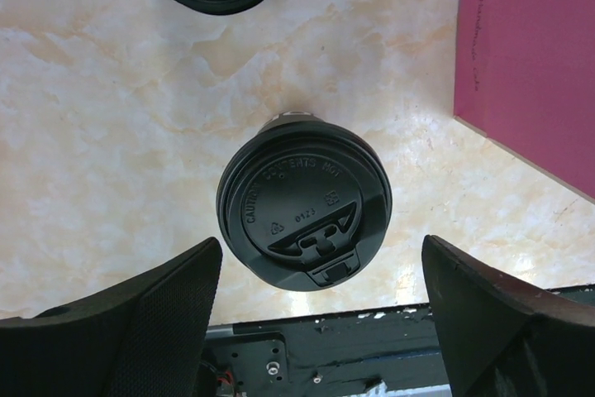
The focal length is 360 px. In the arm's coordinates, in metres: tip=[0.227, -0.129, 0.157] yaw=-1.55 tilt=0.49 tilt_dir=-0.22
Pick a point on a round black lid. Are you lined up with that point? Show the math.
Round black lid: at (304, 198)
Spot straight below the gripper: (315, 222)
Error right in the picture: about -0.005 m
Error up in the picture: about 0.012 m
Picture right, in the arm's axes = (cos(yaw), sin(yaw)) = (cos(-1.55), sin(-1.55)) = (0.021, -1.000)
Picture up, in the arm's axes = (-sin(yaw), cos(yaw)) = (1.000, 0.021)
Move = error right * picture right + error up * picture up = -0.005 * (0.021, -1.000) + 0.012 * (1.000, 0.021) = (0.012, 0.005) m
Goal = tip + move = (0.227, -0.129) + (0.012, 0.005) = (0.239, -0.124) m
Distance to move = sqrt(0.012^2 + 0.005^2) = 0.013 m
Lined up (within 0.02 m)? 0.013 < 0.02, so yes
